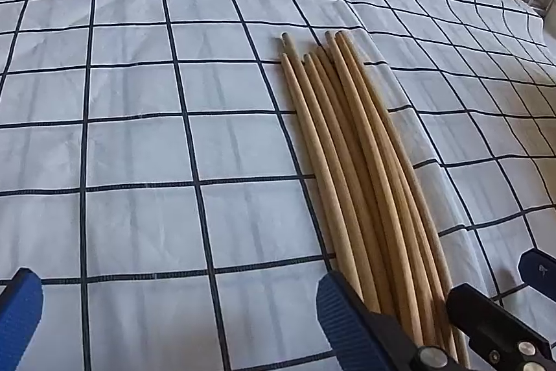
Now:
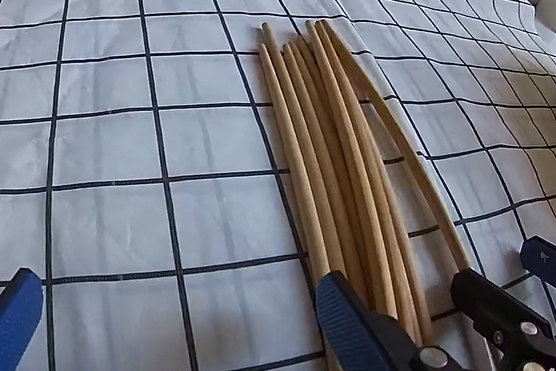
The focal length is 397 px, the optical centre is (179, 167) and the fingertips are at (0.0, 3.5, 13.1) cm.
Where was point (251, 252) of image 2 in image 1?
[278, 253]
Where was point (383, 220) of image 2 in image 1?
[405, 225]
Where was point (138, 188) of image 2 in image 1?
[170, 190]
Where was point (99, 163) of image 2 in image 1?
[131, 166]
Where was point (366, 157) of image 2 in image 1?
[387, 164]
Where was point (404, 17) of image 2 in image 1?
[418, 28]
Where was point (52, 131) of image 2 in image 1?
[84, 134]
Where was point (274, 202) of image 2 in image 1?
[300, 206]
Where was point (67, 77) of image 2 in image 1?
[96, 81]
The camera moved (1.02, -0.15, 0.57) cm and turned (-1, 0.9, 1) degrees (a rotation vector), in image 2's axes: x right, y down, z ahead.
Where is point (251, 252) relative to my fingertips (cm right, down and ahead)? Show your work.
Same point in image 1: (278, 253)
Lens distortion: too large to triangulate
Depth by eye ~ 14.3 cm
Right of the camera = (x - centre x) * depth / focal length = (251 - 179) * 14.3 / 397 = 2.6 cm
Down from the camera = (y - centre y) * depth / focal length = (252 - 167) * 14.3 / 397 = 3.1 cm
From the fingertips = (right, down, depth) - fingertips = (2.6, 3.1, 14.3) - (0.0, 3.5, 13.1) = (2.6, -0.4, 1.2) cm
Would the fingertips close on that exact spot? maybe
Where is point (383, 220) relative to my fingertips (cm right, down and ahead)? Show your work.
Same point in image 1: (405, 225)
Lens distortion: too large to triangulate
Depth by eye ~ 14.3 cm
Right of the camera ~ 8.2 cm
Down from the camera ~ 2.1 cm
From the fingertips = (right, down, depth) - fingertips = (8.2, 2.1, 14.3) - (0.0, 3.5, 13.1) = (8.2, -1.4, 1.2) cm
Would the fingertips close on that exact spot? no
